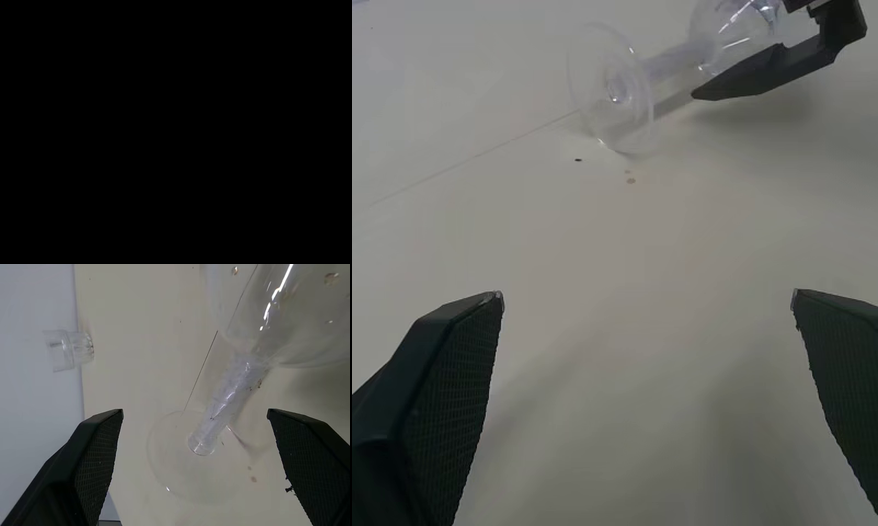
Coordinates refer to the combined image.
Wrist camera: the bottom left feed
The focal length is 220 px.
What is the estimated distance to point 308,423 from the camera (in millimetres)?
74

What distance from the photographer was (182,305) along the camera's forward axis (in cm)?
18.3

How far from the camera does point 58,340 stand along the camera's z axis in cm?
41.5

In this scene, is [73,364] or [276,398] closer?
[276,398]

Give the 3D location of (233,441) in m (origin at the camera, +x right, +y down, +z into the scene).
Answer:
(0.048, 0.037, 0.171)

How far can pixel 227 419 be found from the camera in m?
0.169

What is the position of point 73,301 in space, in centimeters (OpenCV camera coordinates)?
(-22.0, -20.9, 47.4)

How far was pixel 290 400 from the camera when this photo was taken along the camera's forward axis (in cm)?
12.2

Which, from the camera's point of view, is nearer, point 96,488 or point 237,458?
point 96,488

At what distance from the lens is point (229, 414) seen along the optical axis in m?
0.166

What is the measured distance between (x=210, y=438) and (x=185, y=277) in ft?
0.447

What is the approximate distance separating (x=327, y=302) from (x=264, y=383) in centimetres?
5.2

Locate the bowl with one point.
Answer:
(284, 313)

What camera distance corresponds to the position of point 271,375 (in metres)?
0.127

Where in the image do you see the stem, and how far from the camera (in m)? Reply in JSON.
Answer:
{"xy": [229, 400], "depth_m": 0.161}

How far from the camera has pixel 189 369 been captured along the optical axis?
0.196 m

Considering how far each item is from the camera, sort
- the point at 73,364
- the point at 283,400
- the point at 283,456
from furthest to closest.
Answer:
1. the point at 73,364
2. the point at 283,400
3. the point at 283,456

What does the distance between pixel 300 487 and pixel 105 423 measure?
75 mm

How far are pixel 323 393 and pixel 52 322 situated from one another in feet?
1.741
